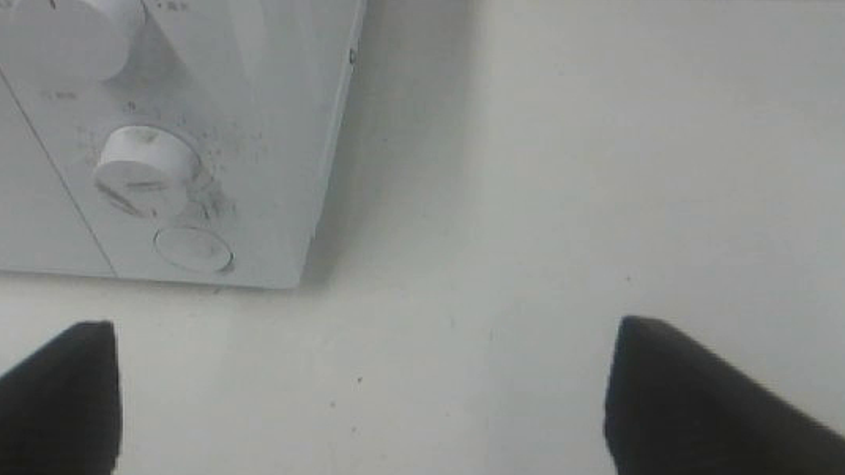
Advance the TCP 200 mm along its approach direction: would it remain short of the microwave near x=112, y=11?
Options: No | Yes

No

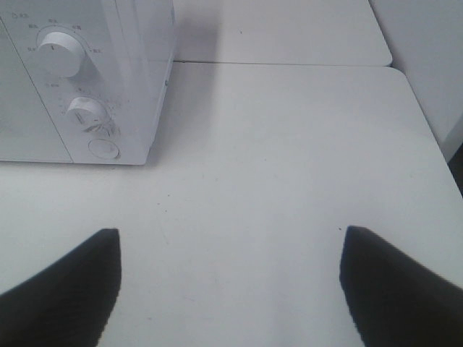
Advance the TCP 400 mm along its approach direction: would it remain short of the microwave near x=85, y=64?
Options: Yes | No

No

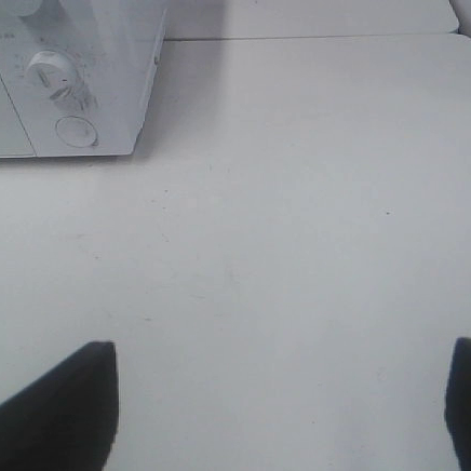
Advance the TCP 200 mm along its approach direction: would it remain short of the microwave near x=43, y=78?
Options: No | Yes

Yes

